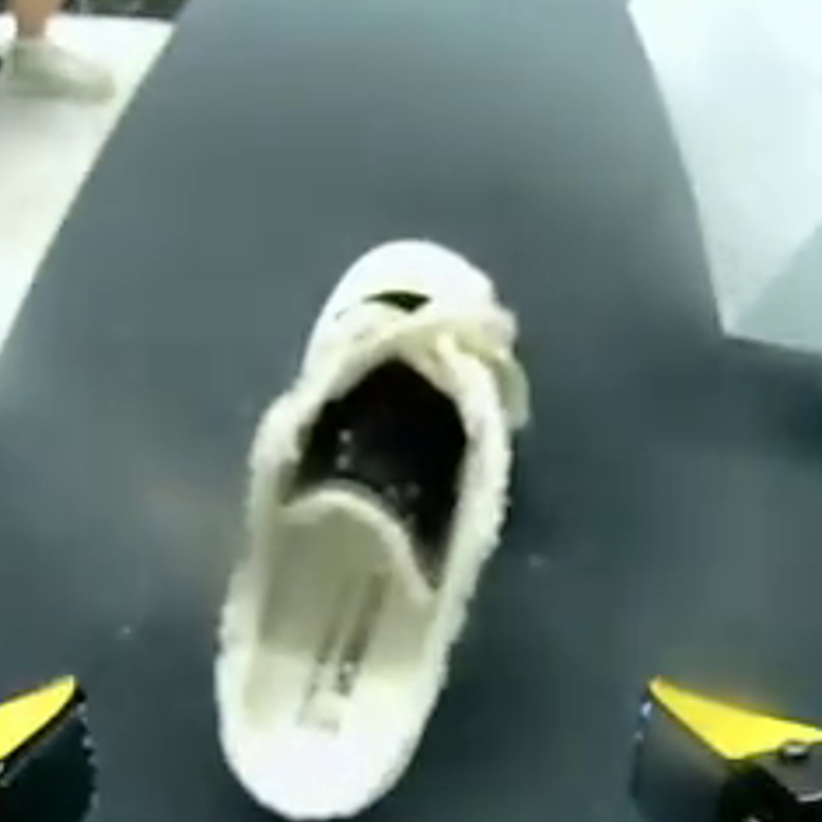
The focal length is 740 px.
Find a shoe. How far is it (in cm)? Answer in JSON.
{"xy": [386, 449], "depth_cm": 27.9}
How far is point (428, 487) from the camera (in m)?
0.280
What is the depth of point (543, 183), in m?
0.449
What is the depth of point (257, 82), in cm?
46.0
